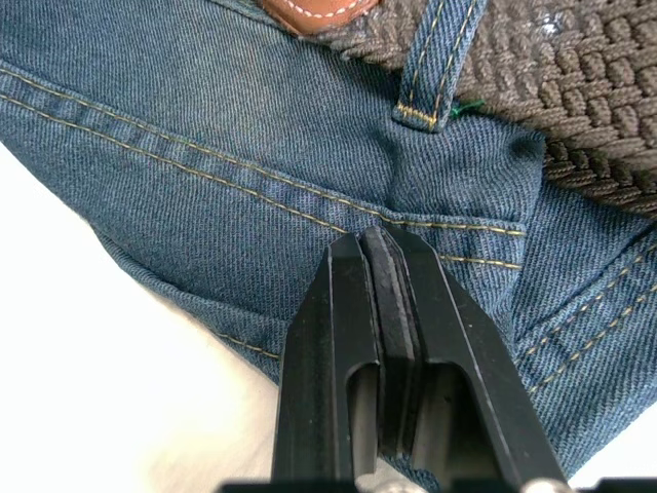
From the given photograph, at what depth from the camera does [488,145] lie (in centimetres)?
9.3

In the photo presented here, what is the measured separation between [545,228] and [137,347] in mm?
113

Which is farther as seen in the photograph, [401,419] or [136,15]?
[136,15]

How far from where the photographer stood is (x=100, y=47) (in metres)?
0.116

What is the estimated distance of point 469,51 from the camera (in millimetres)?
94

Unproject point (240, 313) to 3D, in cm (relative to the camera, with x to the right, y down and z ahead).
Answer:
(-2.2, 1.8, 10.1)

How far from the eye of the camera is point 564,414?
0.086 meters

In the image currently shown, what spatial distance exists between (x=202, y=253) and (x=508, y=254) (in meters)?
0.074

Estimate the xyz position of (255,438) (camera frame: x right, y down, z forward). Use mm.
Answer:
(-19, 51, 105)

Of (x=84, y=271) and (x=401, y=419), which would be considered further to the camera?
(x=84, y=271)

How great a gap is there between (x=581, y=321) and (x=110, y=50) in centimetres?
14.4

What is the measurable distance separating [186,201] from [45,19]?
74mm

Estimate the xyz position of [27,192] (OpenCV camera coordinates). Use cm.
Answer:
(-9.7, -1.6, 12.9)

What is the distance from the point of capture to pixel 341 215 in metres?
0.101

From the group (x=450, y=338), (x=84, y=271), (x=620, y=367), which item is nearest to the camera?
(x=450, y=338)

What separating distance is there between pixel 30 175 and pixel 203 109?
0.224 feet

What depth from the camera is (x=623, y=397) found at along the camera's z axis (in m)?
0.084

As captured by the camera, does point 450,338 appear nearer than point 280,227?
Yes

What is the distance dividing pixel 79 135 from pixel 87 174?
0.038ft

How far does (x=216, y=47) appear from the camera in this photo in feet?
0.374

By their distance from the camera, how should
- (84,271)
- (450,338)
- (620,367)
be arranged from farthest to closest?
1. (84,271)
2. (620,367)
3. (450,338)

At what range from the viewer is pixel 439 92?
9.6 cm

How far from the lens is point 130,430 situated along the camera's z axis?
107mm
